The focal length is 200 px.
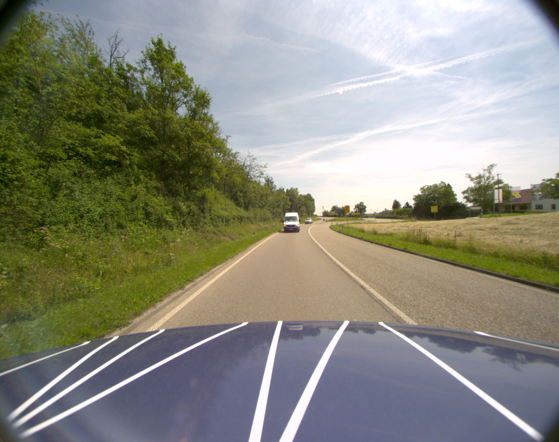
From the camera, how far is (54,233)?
5.56 metres

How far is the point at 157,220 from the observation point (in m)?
10.1

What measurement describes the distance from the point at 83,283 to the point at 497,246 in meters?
13.2

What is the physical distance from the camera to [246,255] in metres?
9.67

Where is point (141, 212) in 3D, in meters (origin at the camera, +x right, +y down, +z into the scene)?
(-6.58, -0.51, 9.30)

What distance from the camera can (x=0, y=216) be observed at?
4452 millimetres

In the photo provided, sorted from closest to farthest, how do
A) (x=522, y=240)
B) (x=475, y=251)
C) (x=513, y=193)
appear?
1. (x=475, y=251)
2. (x=522, y=240)
3. (x=513, y=193)

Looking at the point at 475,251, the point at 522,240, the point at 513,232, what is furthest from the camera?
the point at 513,232

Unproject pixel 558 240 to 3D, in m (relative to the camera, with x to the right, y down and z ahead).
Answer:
(11.44, 0.72, 8.08)

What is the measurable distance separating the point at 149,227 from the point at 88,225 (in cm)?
283

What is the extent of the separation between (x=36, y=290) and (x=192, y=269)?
3163 mm

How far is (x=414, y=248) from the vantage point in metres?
9.71

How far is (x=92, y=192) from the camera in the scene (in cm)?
723

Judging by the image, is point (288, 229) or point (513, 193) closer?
point (288, 229)

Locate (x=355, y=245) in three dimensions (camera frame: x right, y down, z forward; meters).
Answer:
(5.07, 1.47, 13.23)

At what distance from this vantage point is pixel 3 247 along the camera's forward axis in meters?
4.54

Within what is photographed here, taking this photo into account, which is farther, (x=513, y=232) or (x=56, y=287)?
(x=513, y=232)

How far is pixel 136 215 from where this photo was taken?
8.50 m

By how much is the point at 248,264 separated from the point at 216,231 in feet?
30.0

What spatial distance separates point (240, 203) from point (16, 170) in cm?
2368

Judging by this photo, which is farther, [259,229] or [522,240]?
[259,229]

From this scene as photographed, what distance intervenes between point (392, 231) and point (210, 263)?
16.9 m

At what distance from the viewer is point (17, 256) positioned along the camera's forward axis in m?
4.66
